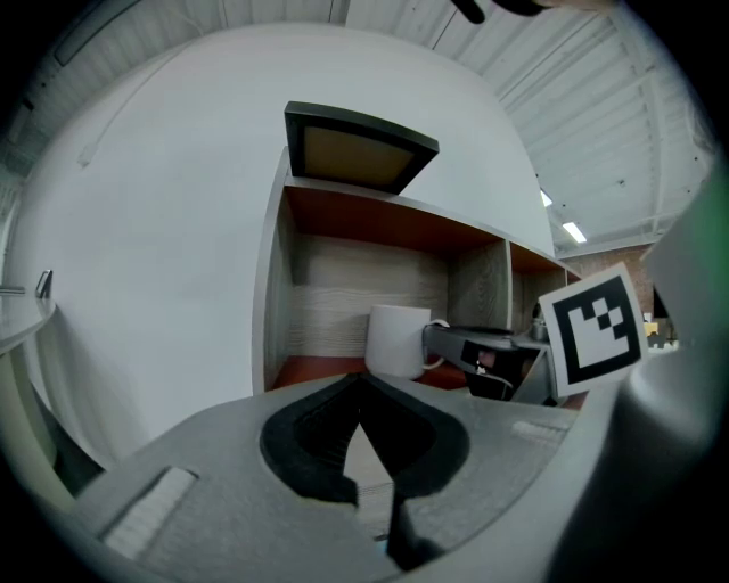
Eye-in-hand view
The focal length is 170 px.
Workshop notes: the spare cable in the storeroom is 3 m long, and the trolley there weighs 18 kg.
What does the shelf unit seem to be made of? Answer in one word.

Wood

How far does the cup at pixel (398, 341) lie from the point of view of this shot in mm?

189 mm.

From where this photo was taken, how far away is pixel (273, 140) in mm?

264 mm.

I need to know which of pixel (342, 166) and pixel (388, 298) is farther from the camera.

Pixel (388, 298).

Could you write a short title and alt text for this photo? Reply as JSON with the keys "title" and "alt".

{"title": "Gripper at the Shelf", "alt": "Fisheye view from a gripper facing a wooden shelf unit against a white wall, with a white mug in one compartment and a dark-framed object on top."}

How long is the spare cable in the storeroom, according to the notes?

3 m

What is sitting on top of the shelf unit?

A dark-framed rectangular object

